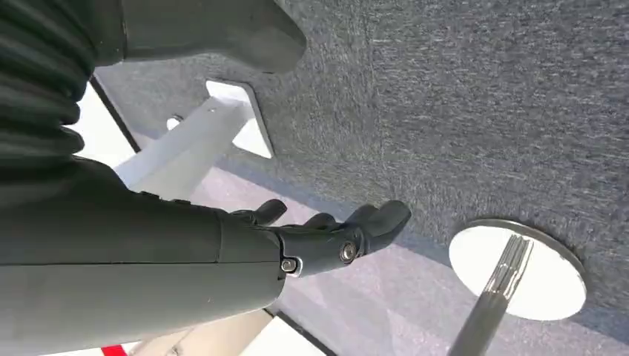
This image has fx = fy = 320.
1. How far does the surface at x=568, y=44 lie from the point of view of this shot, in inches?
Close to 18.9 in.
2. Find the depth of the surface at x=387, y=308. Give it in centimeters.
137.8 cm, roughly.
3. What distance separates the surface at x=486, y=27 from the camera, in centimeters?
Roughly 53.4 cm from the viewpoint.
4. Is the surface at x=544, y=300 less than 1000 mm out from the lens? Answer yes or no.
Yes
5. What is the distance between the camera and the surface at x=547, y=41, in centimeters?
The depth is 49.5 cm.
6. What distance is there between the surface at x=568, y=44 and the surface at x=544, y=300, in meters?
0.580 m or so.
